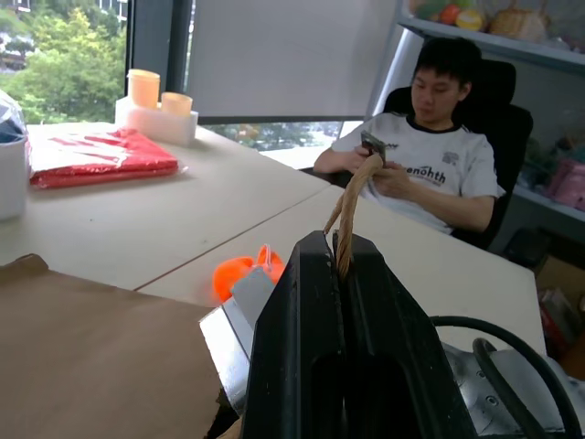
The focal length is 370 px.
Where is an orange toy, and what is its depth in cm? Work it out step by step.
Pixel: (232, 270)
Edge pixels: (213, 288), (281, 259)
Size in the image = √((281 - 213)² + (288 - 259)²) = 74 px
Actual size ≈ 7.5 cm
Distance from the camera = focal length · actual size / size in the image = 370 · 7.5 / 74 = 37.5 cm
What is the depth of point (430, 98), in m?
0.921
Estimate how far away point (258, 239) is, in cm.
47.7
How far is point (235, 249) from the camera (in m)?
0.443
